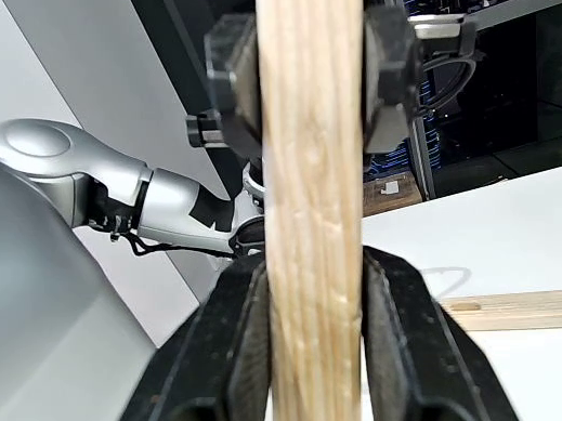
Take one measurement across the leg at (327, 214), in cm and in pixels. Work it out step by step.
True span: about 2.2 cm
Edges: (266, 216), (362, 214)
Span in the image = sqrt((362 - 266)^2 + (216 - 214)^2) = 96 px
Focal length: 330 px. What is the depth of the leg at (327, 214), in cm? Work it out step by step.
Distance = focal length * true span / span in the image = 330 * 2.2 / 96 = 7.6 cm
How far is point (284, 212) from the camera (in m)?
0.07
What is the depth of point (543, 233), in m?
0.45
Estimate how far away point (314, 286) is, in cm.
7.6
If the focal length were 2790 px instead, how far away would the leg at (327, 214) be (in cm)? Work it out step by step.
Distance = focal length * true span / span in the image = 2790 * 2.2 / 96 = 63.9 cm
